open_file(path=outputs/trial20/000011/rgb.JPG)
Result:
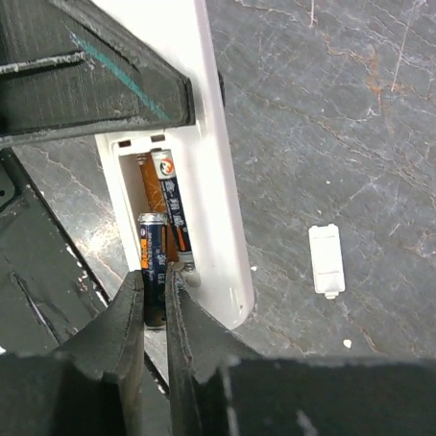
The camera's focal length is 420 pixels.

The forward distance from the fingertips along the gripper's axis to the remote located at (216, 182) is 1.7 centimeters.
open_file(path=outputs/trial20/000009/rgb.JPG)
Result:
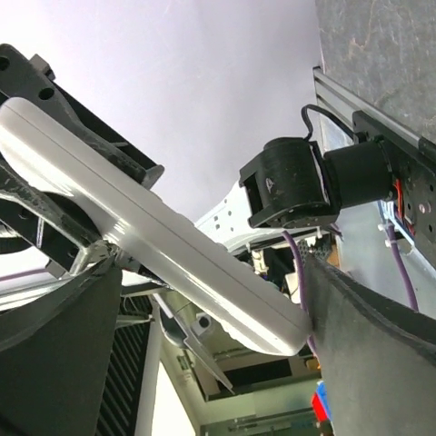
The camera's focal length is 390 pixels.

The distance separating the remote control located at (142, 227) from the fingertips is 3.5 centimeters.
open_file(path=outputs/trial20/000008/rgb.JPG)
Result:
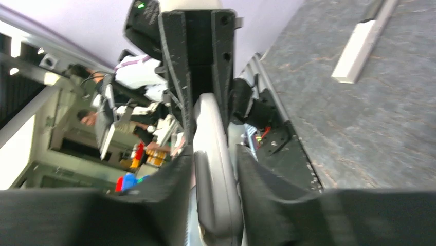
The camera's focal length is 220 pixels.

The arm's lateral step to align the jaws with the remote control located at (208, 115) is 0.5 centimeters to the left.
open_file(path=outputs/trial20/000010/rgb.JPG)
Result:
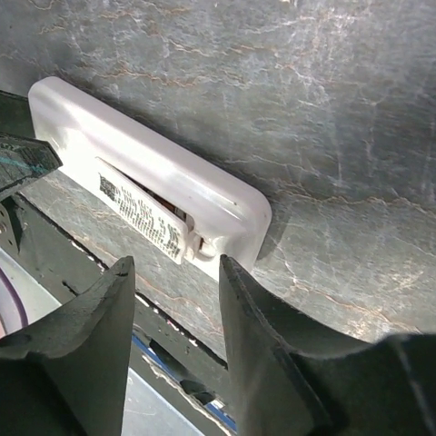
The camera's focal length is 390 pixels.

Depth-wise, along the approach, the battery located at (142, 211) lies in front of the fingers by 2.4 centimeters.
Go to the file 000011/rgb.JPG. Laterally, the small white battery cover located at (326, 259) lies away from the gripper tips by 14.2 centimeters to the right.
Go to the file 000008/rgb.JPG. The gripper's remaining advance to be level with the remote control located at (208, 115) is 2.7 centimeters.
